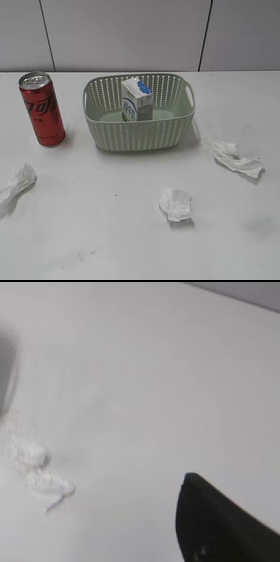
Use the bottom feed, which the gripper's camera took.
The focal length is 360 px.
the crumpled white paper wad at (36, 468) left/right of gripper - Left
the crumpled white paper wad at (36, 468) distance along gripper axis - 27.4 cm
